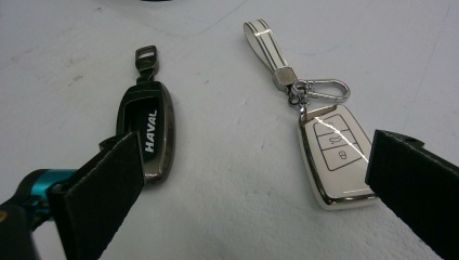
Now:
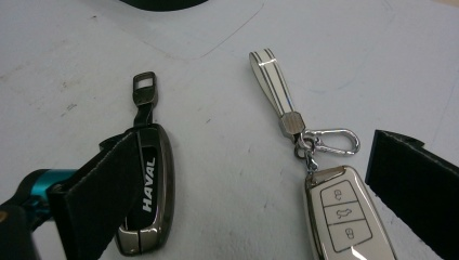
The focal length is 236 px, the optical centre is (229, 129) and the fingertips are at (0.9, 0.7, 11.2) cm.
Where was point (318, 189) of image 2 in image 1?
[312, 122]
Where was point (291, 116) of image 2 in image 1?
[283, 70]
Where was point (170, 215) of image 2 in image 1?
[171, 153]
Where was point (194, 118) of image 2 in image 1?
[193, 81]
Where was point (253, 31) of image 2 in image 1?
[248, 12]
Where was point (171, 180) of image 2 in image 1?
[172, 127]
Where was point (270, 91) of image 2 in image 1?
[265, 54]
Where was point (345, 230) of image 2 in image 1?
[338, 152]
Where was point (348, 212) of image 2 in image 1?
[340, 139]
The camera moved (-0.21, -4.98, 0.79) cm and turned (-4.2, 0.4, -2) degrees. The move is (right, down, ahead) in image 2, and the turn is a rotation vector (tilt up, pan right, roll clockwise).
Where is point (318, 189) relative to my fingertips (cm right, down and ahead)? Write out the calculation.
In image 1: (312, 122)
Lens distortion: small
Corrected for the turn = (312, 122) rotated by (4.2, -0.4, 2) degrees = (311, 108)
Parallax in y = 108 − 189 = -81 px
Pixels from centre = 108 − 129 = -21 px
Depth = (focal length × move down − pixels from centre × move ahead) / parallax = (236 × (-4.98) − (-21) × 0.79) / (-81) = (-1175.28 − (-16.59)) / (-81) = -1158.69 / (-81) = 14.3 cm
Right of the camera = (x − centre x) × depth / focal length = (318 − 229) × 14.3 / 236 = 5.4 cm
Down from the camera = (y − centre y) × depth / focal length = (189 − 129) × 14.3 / 236 = 3.6 cm
From the fingertips = (right, down, depth) − fingertips = (5.4, 3.6, 14.3) − (0.9, 0.7, 11.2) = (4.5, 2.9, 3.1) cm
If I closed now, would that point be between the fingertips? no
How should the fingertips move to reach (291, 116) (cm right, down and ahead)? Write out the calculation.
In image 1: (283, 70)
Lens distortion: small
Corrected for the turn = (283, 70) rotated by (4.2, -0.4, 2) degrees = (285, 53)
Parallax in y = 53 − 116 = -63 px
Pixels from centre = 53 − 129 = -76 px
Depth = (focal length × move down − pixels from centre × move ahead) / parallax = (236 × (-4.98) − (-76) × 0.79) / (-63) = (-1175.28 − (-60.04)) / (-63) = -1115.24 / (-63) = 17.7 cm
Right of the camera = (x − centre x) × depth / focal length = (291 − 229) × 17.7 / 236 = 4.6 cm
Down from the camera = (y − centre y) × depth / focal length = (116 − 129) × 17.7 / 236 = -1.0 cm
From the fingertips = (right, down, depth) − fingertips = (4.6, -1.0, 17.7) − (0.9, 0.7, 11.2) = (3.7, -1.7, 6.5) cm
If I closed now, would that point be between the fingertips? no
